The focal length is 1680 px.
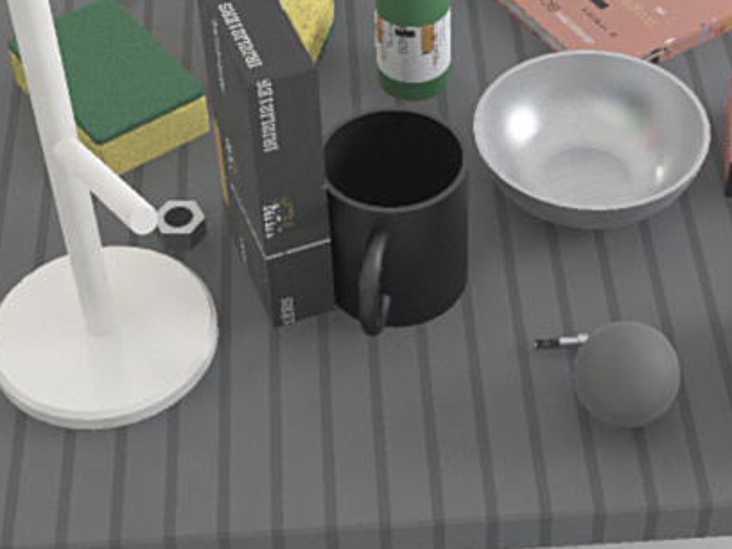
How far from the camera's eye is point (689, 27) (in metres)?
1.039

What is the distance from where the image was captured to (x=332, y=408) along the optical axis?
0.863 m

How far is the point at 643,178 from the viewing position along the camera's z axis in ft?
3.152

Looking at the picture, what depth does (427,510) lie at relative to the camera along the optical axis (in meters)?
0.818

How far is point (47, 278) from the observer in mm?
911

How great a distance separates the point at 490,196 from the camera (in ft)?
3.155

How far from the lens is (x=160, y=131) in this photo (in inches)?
38.59

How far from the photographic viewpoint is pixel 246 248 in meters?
0.909

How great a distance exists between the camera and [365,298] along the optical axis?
0.831 metres
